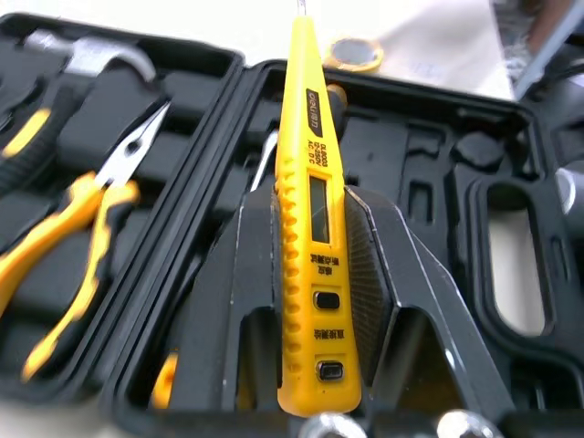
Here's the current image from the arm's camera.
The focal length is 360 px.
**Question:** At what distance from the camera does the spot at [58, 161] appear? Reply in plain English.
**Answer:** Seen from the camera, the spot at [58, 161] lies at a depth of 202 mm.

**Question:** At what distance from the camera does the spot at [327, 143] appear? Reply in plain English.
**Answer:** Seen from the camera, the spot at [327, 143] lies at a depth of 100 mm.

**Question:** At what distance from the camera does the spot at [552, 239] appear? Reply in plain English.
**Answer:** Seen from the camera, the spot at [552, 239] lies at a depth of 185 mm.

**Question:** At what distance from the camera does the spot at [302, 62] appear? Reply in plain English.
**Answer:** Seen from the camera, the spot at [302, 62] lies at a depth of 111 mm.

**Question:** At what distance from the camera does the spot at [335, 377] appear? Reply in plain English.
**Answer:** Seen from the camera, the spot at [335, 377] lies at a depth of 76 mm.

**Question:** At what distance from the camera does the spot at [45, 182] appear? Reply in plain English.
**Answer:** Seen from the camera, the spot at [45, 182] lies at a depth of 200 mm.

